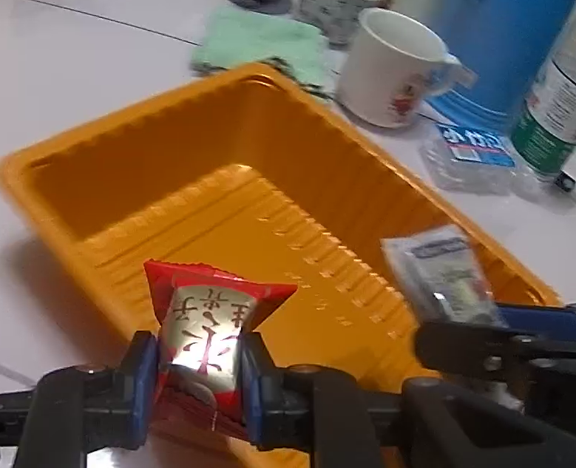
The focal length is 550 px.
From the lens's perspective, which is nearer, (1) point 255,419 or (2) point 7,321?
(1) point 255,419

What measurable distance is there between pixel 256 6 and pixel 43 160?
41.3 centimetres

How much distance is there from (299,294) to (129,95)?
21.7cm

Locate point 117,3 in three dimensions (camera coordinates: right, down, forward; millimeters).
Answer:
(-173, -241, 520)

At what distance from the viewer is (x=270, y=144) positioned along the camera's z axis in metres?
0.390

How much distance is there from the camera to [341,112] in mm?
497

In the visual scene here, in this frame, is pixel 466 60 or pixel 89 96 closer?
pixel 89 96

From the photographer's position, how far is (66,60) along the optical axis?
1.420 feet

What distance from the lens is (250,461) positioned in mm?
200

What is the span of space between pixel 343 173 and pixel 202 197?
97mm

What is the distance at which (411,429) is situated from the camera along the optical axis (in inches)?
3.58

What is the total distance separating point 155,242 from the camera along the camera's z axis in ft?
1.090

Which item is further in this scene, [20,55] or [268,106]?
[20,55]

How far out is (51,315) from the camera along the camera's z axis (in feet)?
0.922

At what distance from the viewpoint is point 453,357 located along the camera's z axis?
0.615 ft

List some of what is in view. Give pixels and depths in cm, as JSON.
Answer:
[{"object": "orange tray", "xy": [97, 179], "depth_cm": 30.0}]

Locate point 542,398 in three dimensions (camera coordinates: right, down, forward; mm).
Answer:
(75, 47, 143)

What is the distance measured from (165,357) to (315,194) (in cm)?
25.7
